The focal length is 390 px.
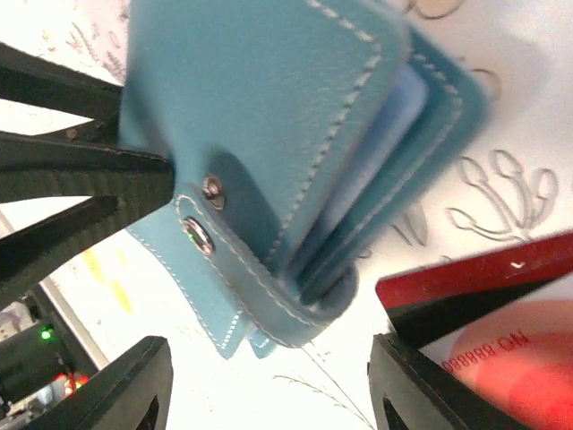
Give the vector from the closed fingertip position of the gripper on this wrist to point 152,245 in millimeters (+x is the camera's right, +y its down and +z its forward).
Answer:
(-43, -24, 34)

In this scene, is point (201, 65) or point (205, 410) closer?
point (201, 65)

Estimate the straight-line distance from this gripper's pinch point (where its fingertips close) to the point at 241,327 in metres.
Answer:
0.012

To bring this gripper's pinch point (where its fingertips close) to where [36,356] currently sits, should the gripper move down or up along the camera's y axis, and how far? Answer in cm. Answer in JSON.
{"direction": "down", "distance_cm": 10.3}

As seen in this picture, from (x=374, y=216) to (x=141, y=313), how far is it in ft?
0.592

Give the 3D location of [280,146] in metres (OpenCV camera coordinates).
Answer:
(-0.001, -0.012, 0.066)

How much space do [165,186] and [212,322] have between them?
0.042m

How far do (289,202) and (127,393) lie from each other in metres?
0.045

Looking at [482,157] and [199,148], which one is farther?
[199,148]

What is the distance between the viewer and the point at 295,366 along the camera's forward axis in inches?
4.92

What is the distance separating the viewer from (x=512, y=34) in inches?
2.21

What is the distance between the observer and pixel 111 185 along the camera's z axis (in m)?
0.094

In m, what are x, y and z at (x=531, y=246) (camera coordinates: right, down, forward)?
(0.040, 0.005, 0.064)

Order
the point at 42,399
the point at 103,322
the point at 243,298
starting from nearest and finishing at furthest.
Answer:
1. the point at 243,298
2. the point at 103,322
3. the point at 42,399

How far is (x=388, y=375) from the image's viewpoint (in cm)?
8.5

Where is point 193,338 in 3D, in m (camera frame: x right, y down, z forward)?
(-0.043, 0.056, 0.174)

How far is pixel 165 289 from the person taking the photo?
0.577 feet

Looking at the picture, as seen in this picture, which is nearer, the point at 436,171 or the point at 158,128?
the point at 436,171

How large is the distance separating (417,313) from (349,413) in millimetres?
49

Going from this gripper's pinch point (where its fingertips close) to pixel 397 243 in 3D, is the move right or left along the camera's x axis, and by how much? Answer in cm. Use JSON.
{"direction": "right", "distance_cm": 2.6}

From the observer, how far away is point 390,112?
2.41 inches

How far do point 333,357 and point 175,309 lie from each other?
93mm

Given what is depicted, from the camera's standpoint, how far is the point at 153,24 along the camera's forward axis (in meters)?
0.079

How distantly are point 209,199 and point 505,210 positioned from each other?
59 mm

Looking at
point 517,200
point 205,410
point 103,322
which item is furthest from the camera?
point 103,322

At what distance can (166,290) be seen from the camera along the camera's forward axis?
0.579 feet

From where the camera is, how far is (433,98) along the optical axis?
63mm
